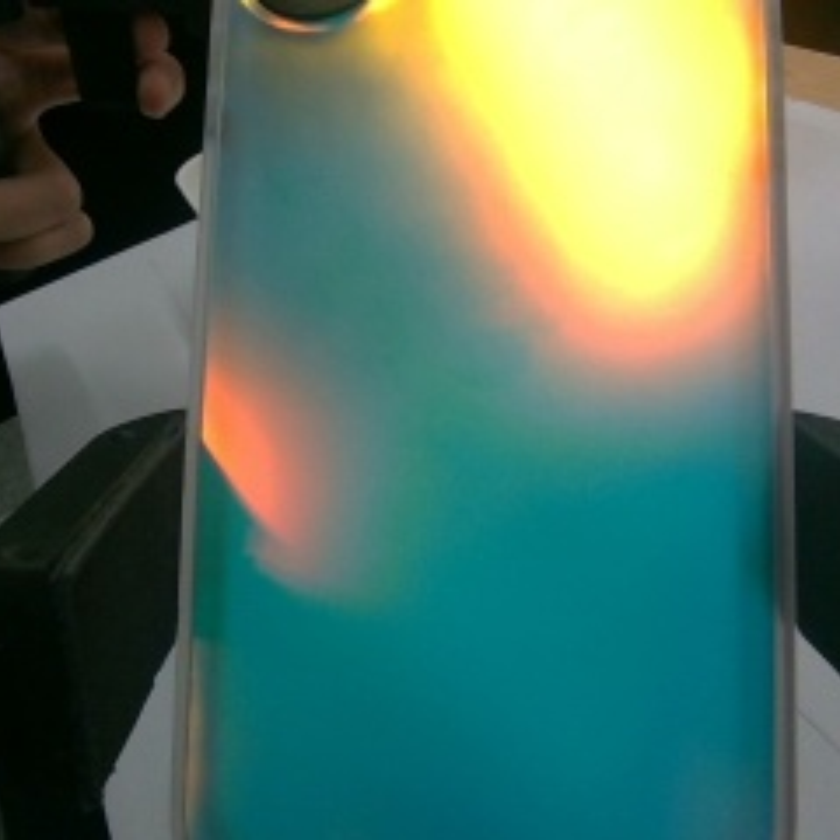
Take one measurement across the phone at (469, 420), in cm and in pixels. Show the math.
Real size: about 6.3 cm
Endpoints: (194, 420), (789, 420)
Size in pixels = 789 - 194 = 595 px
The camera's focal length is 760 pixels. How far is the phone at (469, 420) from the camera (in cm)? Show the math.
Distance from the camera = focal length * real size / size in pixels = 760 * 6.3 / 595 = 8.0 cm
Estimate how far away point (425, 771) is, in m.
0.077
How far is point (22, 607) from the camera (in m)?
0.061
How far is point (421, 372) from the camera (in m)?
0.080
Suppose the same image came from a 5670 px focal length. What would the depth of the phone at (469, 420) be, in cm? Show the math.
Distance from the camera = focal length * real size / size in pixels = 5670 * 6.3 / 595 = 60.0 cm
